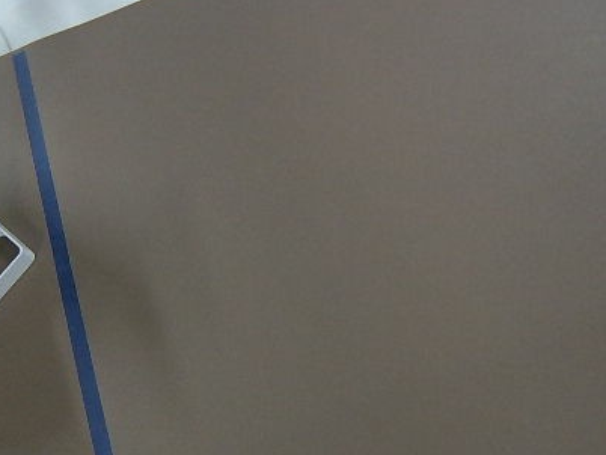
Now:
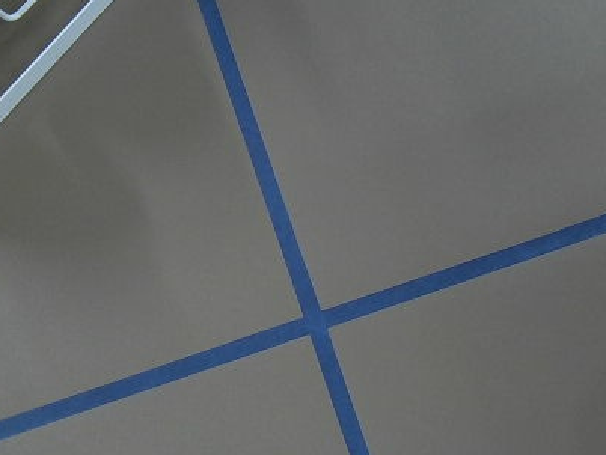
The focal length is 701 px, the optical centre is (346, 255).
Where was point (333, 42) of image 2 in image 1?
[186, 345]
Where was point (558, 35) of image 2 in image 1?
[409, 328]
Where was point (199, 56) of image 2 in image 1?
[60, 364]
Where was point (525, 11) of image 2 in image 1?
[375, 304]
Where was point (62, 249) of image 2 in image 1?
out of view
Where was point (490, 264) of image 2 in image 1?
out of view
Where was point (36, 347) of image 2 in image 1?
out of view
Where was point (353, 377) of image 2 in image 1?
out of view
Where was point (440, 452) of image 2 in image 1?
out of view
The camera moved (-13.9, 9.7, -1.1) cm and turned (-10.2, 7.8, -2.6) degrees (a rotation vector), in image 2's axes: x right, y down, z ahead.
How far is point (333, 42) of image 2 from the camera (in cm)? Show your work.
Match in image 1: (186, 345)
Lens distortion: small
Without the rotation = (186, 345) rotated by (10.2, -7.8, 2.6) degrees = (82, 211)
Shift in x = 82 - 333 = -251 px
Pixels from centre = 82 - 346 = -264 px
Depth = (focal length * move right - pixels from centre * move ahead) / shift = (701 * (-13.9) - (-264) * (-1.1)) / (-251) = (-9743.9 - 290.4) / (-251) = -10034.3 / (-251) = 40.0 cm
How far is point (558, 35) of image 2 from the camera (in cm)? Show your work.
Match in image 1: (409, 328)
Lens distortion: small
Without the rotation = (409, 328) rotated by (10.2, -7.8, 2.6) degrees = (313, 203)
Shift in x = 313 - 558 = -245 px
Pixels from centre = 313 - 346 = -33 px
Depth = (focal length * move right - pixels from centre * move ahead) / shift = (701 * (-13.9) - (-33) * (-1.1)) / (-245) = (-9743.9 - 36.3) / (-245) = -9780.2 / (-245) = 39.9 cm
